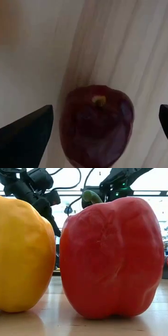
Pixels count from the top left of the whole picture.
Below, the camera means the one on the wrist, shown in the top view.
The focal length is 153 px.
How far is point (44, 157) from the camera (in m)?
0.179
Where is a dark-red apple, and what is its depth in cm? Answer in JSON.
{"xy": [96, 123], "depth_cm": 11.8}
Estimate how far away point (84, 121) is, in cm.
11.8
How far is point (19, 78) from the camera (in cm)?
14.6
